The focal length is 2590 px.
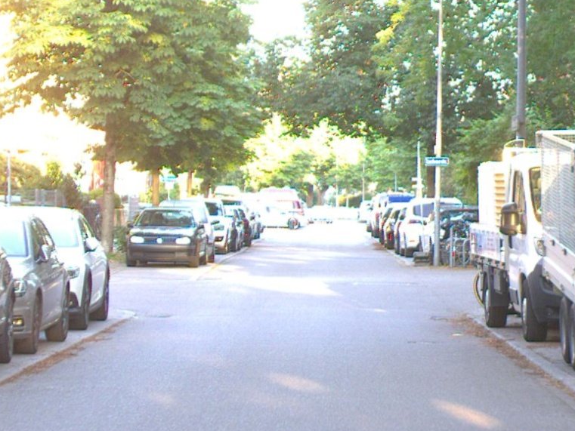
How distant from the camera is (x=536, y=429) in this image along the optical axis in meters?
17.6

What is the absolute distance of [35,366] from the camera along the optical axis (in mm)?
24173

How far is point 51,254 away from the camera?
26.7m

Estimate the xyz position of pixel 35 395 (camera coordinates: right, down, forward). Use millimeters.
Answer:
(-1975, 1401, 20321)

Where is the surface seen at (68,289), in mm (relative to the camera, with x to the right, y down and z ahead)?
(-2256, 758, 26773)

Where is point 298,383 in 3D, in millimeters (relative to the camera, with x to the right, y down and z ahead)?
(89, 1391, 21630)

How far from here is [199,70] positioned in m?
64.9

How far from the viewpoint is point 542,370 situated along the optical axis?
24.2 metres

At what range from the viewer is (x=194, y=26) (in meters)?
66.4

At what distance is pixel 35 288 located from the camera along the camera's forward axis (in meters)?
25.7

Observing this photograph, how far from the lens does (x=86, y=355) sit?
85.1 feet

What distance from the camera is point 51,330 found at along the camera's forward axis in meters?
25.9
